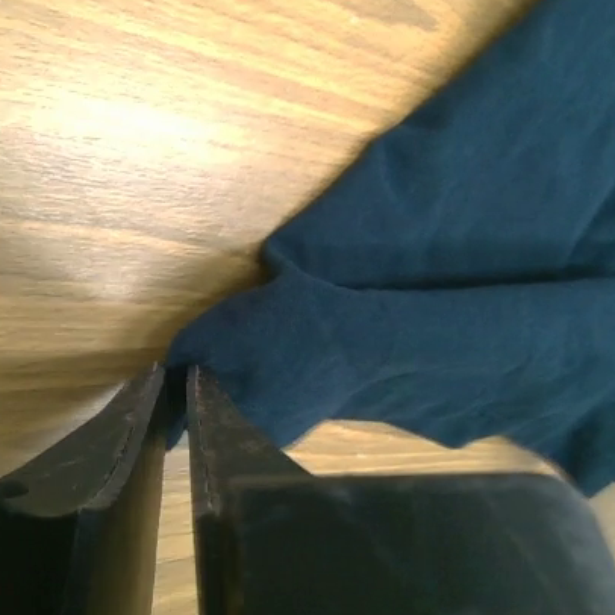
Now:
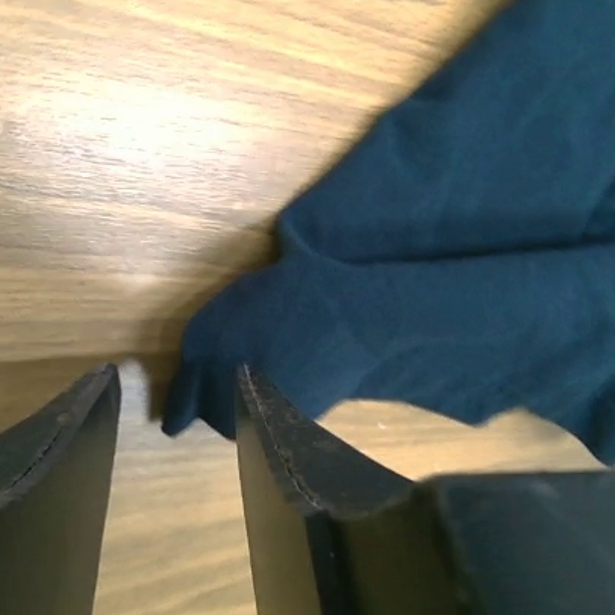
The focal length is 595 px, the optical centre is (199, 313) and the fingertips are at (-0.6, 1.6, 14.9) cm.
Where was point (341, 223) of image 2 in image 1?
[330, 249]
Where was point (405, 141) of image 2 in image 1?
[397, 169]
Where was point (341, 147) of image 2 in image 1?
[331, 173]
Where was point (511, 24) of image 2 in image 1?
[505, 53]
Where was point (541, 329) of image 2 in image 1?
[526, 364]
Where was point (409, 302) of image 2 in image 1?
[401, 327]
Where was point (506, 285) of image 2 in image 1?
[493, 319]
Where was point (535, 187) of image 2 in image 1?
[522, 218]
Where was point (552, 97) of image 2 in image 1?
[542, 128]
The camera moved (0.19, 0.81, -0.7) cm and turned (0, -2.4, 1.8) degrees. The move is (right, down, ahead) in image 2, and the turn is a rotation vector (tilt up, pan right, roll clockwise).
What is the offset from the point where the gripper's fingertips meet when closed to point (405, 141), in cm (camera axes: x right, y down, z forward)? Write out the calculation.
In image 1: (397, 169)
Lens distortion: small
Without the rotation = (397, 169) rotated by (0, 2.4, -1.8) degrees = (420, 160)
Shift in y = 160 − 141 = 19 px
Pixels from centre = 160 − 313 = -153 px
Depth = (focal length × move down − pixels from centre × move ahead) / shift = (595 × 0.81 − (-153) × (-0.7)) / 19 = (481.95 − 107.1) / 19 = 374.85 / 19 = 19.7 cm
Right of the camera = (x − centre x) × depth / focal length = (405 − 199) × 19.7 / 595 = 6.8 cm
Down from the camera = (y − centre y) × depth / focal length = (141 − 313) × 19.7 / 595 = -5.7 cm
Offset = (right, down, depth) − fingertips = (6.8, -5.7, 19.7) − (-0.6, 1.6, 14.9) = (7.4, -7.3, 4.8) cm
Between the fingers? no
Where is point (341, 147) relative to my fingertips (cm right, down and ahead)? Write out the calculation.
In image 1: (331, 173)
Lens distortion: small
Without the rotation = (331, 173) rotated by (0, 2.4, -1.8) degrees = (353, 167)
Shift in y = 167 − 147 = 20 px
Pixels from centre = 167 − 313 = -146 px
Depth = (focal length × move down − pixels from centre × move ahead) / shift = (595 × 0.81 − (-146) × (-0.7)) / 20 = (481.95 − 102.2) / 20 = 379.75 / 20 = 19.0 cm
Right of the camera = (x − centre x) × depth / focal length = (341 − 199) × 19.0 / 595 = 4.5 cm
Down from the camera = (y − centre y) × depth / focal length = (147 − 313) × 19.0 / 595 = -5.3 cm
Offset = (right, down, depth) − fingertips = (4.5, -5.3, 19.0) − (-0.6, 1.6, 14.9) = (5.1, -6.9, 4.1) cm
Between the fingers? no
